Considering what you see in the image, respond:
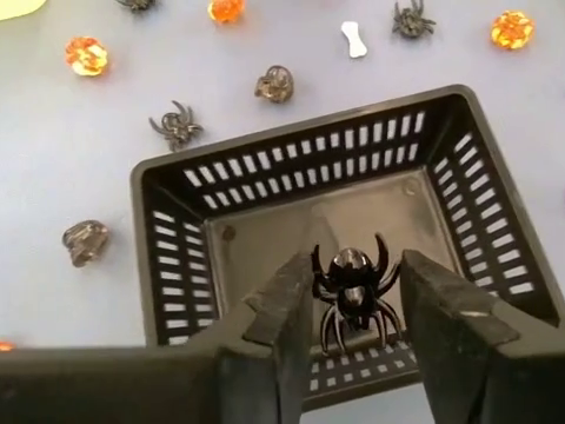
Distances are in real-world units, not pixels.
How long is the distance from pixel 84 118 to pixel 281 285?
0.732ft

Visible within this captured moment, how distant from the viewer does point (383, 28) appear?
24.4 centimetres

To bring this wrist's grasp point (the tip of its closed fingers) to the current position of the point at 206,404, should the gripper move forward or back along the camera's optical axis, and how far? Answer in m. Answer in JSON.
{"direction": "back", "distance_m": 0.071}

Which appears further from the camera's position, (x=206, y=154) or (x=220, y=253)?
(x=220, y=253)

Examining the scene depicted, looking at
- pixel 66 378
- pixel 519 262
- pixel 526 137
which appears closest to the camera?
pixel 66 378

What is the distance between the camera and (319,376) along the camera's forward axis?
0.517 ft

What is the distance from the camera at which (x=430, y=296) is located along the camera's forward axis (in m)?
0.082

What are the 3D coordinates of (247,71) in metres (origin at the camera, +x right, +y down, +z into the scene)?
(-0.021, -0.089, 0.247)

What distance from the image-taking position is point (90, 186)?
23.7cm

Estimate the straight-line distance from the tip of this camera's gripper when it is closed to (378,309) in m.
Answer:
0.016

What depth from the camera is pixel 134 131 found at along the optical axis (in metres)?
0.245

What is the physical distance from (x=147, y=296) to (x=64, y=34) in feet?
0.724

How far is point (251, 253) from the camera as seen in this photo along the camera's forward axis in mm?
208

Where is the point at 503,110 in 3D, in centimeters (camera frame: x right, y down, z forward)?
(13.1, -6.0, 21.6)

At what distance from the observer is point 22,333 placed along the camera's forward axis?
8.48 inches

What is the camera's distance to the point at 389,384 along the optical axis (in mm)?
138

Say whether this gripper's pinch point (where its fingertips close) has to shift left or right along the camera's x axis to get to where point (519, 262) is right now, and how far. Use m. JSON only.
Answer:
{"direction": "right", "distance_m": 0.076}

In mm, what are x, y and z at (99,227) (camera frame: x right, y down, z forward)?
(-99, 9, 219)

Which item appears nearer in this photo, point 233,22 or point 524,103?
point 524,103

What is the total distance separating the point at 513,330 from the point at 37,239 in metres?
0.247

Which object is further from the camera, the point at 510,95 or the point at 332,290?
the point at 510,95

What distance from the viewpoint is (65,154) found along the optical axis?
0.247 m

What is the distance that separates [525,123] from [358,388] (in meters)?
0.178

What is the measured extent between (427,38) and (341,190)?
0.119 meters

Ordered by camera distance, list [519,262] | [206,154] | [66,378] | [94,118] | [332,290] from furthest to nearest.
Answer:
1. [94,118]
2. [206,154]
3. [519,262]
4. [332,290]
5. [66,378]

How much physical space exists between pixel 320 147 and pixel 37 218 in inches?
6.76

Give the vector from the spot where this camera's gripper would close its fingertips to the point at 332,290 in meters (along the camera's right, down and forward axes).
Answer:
(-0.005, 0.005, 0.007)
